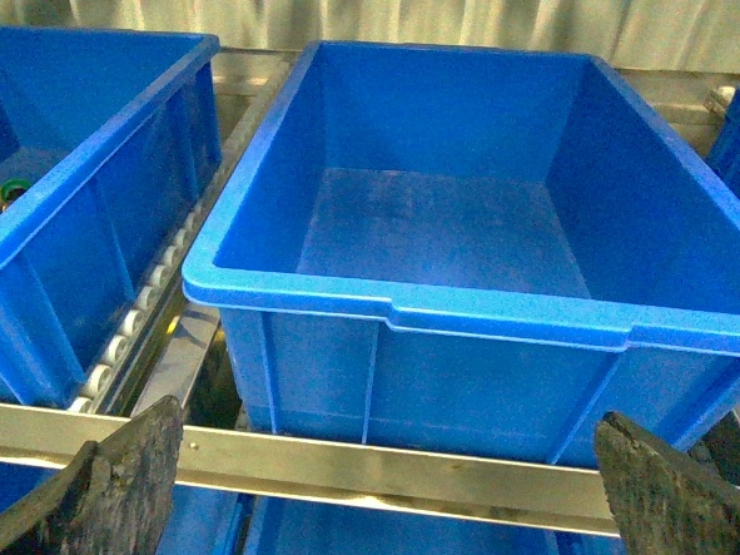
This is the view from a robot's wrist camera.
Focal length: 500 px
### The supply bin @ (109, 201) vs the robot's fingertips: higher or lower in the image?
higher

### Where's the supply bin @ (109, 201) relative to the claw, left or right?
left

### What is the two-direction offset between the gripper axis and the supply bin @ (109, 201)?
left: 208 mm / down: 65 mm

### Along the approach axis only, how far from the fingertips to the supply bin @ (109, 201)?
about 341 mm

